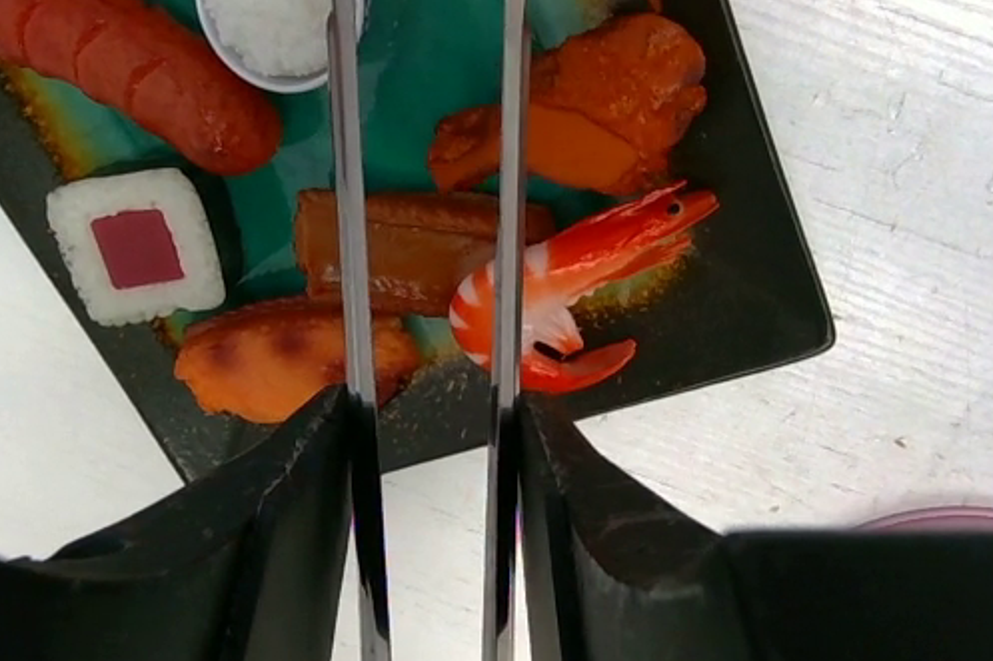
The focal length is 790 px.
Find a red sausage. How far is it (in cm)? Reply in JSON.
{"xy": [36, 12], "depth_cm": 18.9}
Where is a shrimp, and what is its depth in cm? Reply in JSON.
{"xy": [636, 236], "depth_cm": 18.8}
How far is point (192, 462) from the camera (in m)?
0.261
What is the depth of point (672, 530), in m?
0.081
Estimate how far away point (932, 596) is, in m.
0.032
